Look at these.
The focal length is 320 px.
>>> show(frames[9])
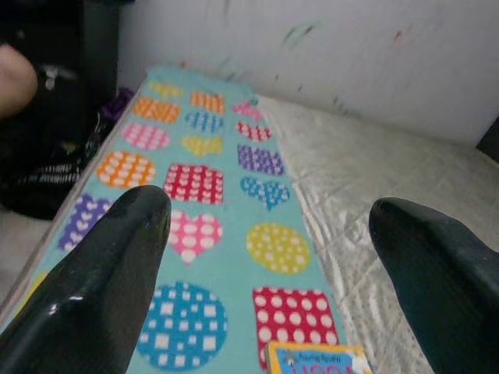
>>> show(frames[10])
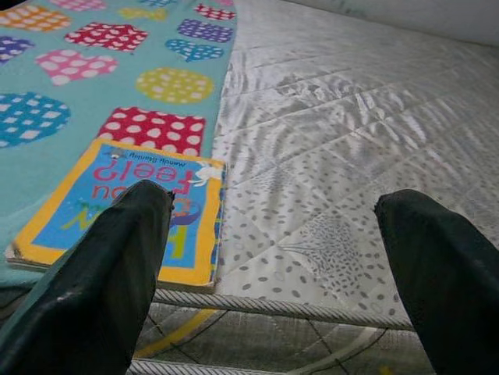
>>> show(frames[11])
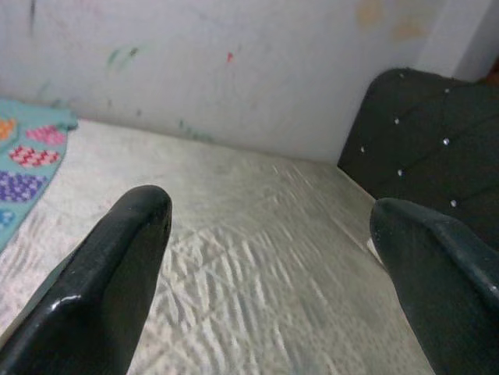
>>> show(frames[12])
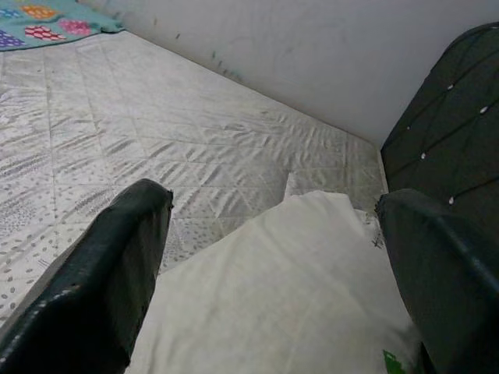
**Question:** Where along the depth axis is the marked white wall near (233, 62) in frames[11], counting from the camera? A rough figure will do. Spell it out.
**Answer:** One thousand three hundred sixty-one millimetres

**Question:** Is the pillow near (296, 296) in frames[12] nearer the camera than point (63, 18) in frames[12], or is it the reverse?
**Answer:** The pillow near (296, 296) in frames[12]

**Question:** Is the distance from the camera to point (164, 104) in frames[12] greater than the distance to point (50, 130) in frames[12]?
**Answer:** Yes

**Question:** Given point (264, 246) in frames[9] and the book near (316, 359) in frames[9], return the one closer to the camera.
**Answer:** The book near (316, 359) in frames[9]

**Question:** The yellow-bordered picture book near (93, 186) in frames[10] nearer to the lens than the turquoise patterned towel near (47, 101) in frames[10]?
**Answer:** Yes

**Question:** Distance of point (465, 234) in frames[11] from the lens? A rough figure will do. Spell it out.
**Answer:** Seventy-three millimetres

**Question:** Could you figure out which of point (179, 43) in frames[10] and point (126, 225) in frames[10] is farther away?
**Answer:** Point (179, 43) in frames[10]

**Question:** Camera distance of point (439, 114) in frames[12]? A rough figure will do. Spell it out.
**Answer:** Nine hundred forty-four millimetres

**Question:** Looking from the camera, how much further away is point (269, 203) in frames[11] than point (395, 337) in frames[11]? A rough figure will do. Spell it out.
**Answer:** Three hundred ninety-nine millimetres

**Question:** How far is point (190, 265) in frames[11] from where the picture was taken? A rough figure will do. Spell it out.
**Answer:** Six hundred ninety-four millimetres

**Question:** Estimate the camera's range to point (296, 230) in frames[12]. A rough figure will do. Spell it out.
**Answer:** Four hundred ninety-four millimetres

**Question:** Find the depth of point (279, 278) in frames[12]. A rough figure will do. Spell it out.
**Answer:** Three hundred eighty-one millimetres

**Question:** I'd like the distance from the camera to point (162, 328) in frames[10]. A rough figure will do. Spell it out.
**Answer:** Two hundred sixty-four millimetres

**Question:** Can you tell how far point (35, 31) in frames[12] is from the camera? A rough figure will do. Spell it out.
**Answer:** One thousand one hundred two millimetres

